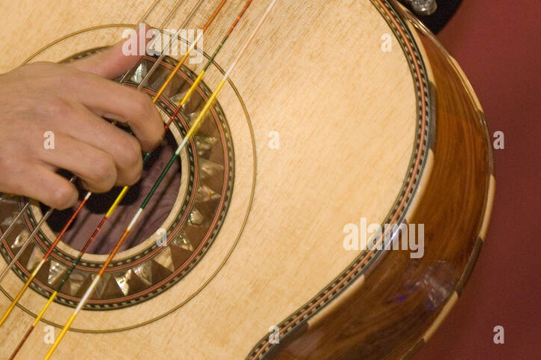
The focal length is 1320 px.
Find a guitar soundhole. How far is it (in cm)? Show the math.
Pixel: (156, 227)
Edges: (37, 291), (228, 128)
Apparent span = √((228 - 37)² + (291 - 128)²) = 251 px
Real span ≈ 17.2 cm
Distance from the camera = focal length × real span / apparent span = 1320 × 17.2 / 251 = 90.5 cm
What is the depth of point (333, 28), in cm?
89.6
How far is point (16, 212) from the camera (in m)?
0.926
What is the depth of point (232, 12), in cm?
93.6
